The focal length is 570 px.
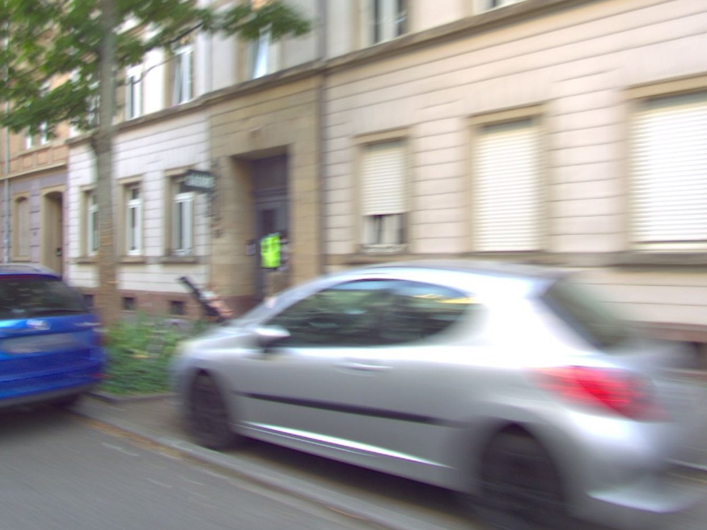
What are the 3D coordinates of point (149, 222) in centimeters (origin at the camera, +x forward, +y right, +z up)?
(1298, -481, 98)

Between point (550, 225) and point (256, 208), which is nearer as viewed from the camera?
point (550, 225)

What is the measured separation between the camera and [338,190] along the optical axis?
9785 millimetres

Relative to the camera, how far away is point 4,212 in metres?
18.3

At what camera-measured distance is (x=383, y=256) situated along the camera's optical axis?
951 centimetres

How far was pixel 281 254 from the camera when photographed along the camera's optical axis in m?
10.4

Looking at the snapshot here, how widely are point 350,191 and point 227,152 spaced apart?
10.4 ft

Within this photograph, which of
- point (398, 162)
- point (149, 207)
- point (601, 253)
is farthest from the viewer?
point (149, 207)

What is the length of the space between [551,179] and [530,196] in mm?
427

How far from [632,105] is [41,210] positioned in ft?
53.1

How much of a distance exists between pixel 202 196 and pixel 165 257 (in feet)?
6.14

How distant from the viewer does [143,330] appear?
733 cm

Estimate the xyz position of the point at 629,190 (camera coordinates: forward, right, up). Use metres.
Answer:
(7.18, 3.33, 0.89)

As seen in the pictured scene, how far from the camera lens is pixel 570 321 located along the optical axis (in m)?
3.10

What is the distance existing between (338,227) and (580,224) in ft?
12.7

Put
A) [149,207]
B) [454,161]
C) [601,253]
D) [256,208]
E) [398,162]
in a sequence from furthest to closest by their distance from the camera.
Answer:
[149,207] → [256,208] → [398,162] → [454,161] → [601,253]

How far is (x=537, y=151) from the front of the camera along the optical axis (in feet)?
26.1

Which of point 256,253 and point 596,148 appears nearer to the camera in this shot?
point 596,148

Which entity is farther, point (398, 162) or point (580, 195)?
point (398, 162)

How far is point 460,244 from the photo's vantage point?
8470 millimetres

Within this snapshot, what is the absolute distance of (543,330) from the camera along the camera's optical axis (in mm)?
3009

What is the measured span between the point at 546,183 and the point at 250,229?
6.26 m

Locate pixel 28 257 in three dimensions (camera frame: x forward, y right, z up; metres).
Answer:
(17.25, -10.39, 0.22)
